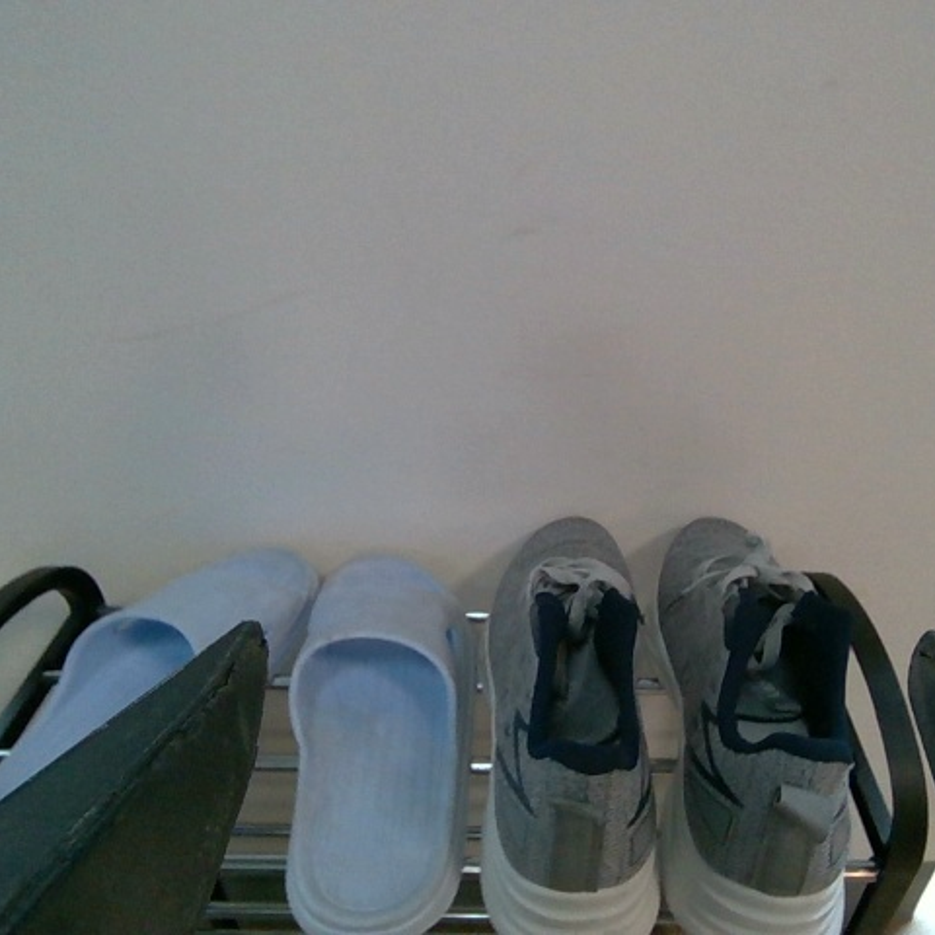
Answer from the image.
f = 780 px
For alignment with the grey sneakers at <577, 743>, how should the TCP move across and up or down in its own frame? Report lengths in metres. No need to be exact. Right 0.01 metres and down 0.19 metres
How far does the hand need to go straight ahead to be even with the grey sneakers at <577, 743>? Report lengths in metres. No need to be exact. Around 0.15 metres
